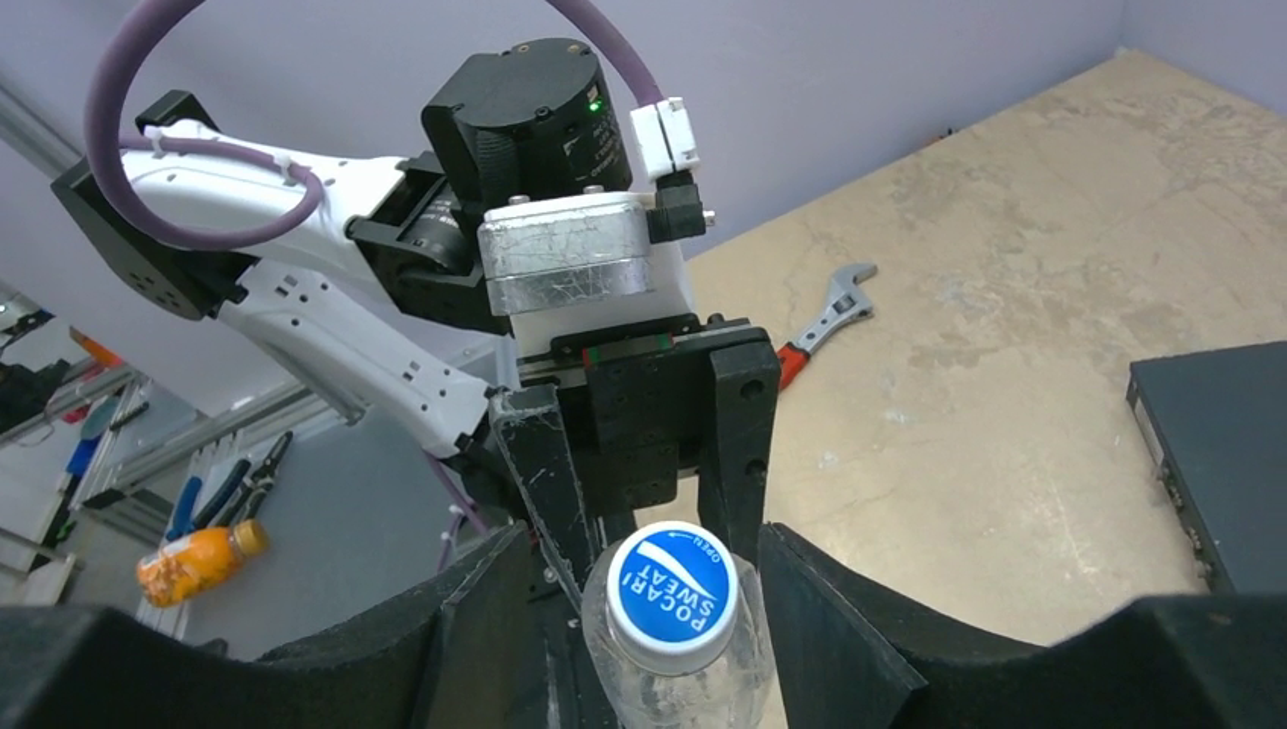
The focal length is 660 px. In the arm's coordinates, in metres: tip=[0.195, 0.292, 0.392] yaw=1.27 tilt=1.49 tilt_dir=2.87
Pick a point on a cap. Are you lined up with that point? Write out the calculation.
Cap: at (673, 570)
Where the gripper would land if lowered straight down: (645, 536)
Gap right in the image: about 0.005 m
Gap up in the image: about -0.008 m
Image right, in the arm's axes = (cos(yaw), sin(yaw)) = (cos(1.27), sin(1.27)) = (0.296, 0.955)
Image up, in the arm's axes = (-sin(yaw), cos(yaw)) = (-0.955, 0.296)
Move = gap right * image right + gap up * image up = 0.005 * (0.296, 0.955) + (-0.008) * (-0.955, 0.296) = (0.009, 0.002) m
Goal = tip + move = (0.195, 0.292) + (0.009, 0.002) = (0.204, 0.294) m
Length of the move = sqrt(0.009^2 + 0.002^2) = 0.009 m
Lined up (within 0.02 m)? 0.009 < 0.02, so yes
